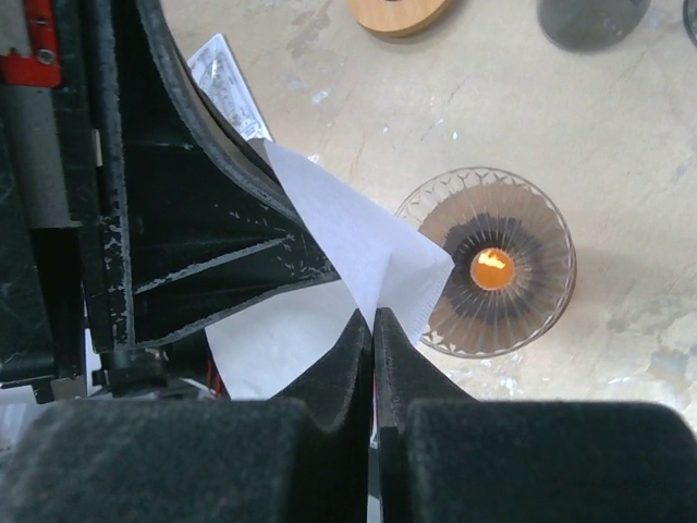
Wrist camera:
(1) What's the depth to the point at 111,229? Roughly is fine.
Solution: 4 inches.
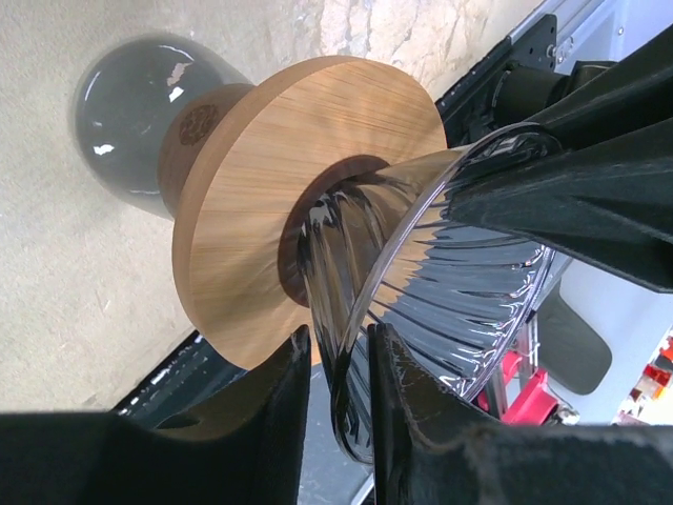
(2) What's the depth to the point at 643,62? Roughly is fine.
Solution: 5 inches.
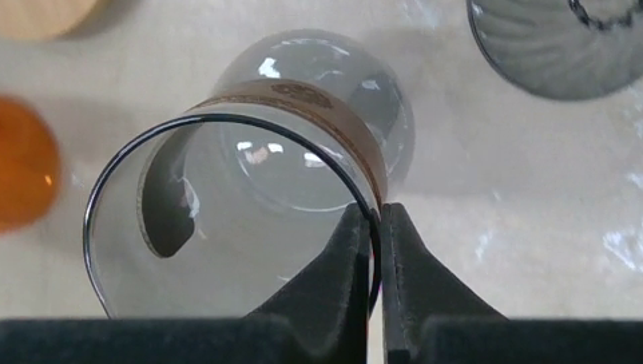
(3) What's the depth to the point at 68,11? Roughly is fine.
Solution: 13 inches.
